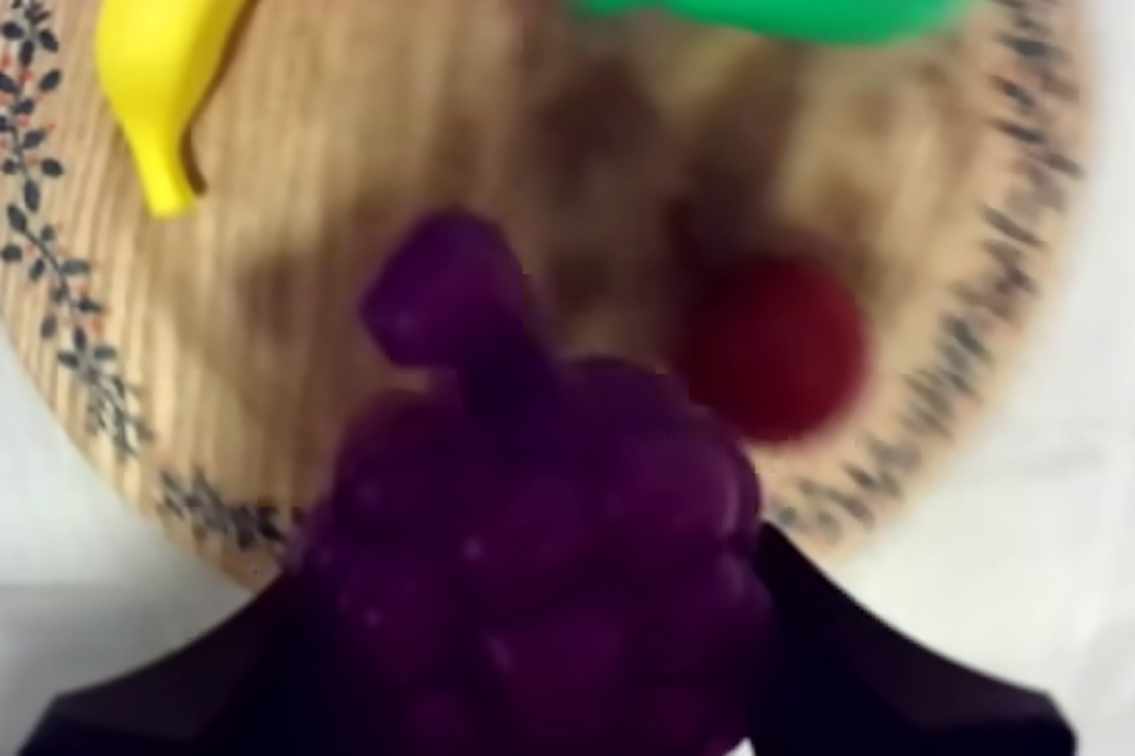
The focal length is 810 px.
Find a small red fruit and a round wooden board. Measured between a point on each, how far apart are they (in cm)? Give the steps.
Small red fruit: at (772, 345), depth ~ 16.9 cm
Round wooden board: at (274, 181), depth ~ 18.0 cm
Offset across the image ~ 12.1 cm
Depth offset = 18.0 - 16.9 = 1.1 cm
Distance = sqrt(offset across the image**2 + depth offset**2) = sqrt(12.1**2 + 1.1**2) = 12.1 cm
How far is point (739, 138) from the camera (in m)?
0.19
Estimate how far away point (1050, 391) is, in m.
0.22
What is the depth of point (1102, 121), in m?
0.19
